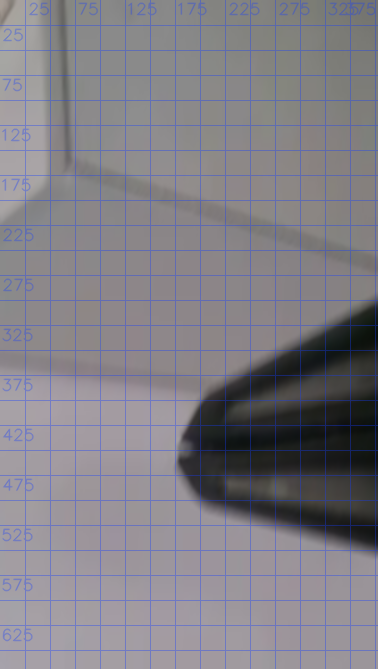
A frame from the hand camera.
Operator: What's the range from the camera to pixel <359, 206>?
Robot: 40.7 cm or so.
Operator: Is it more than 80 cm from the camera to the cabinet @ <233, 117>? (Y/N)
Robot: N.
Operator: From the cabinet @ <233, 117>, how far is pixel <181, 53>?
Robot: Roughly 3.2 cm in a straight line.
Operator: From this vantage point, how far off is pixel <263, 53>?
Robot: It's roughly 39.1 cm from the lens.
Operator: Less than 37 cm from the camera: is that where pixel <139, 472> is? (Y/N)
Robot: N.
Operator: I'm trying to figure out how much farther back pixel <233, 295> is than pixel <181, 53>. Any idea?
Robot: My estimate is 7.5 cm.
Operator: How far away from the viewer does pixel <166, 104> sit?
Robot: It's roughly 34.2 cm from the lens.
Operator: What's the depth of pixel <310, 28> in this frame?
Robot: 42.1 cm from the camera.
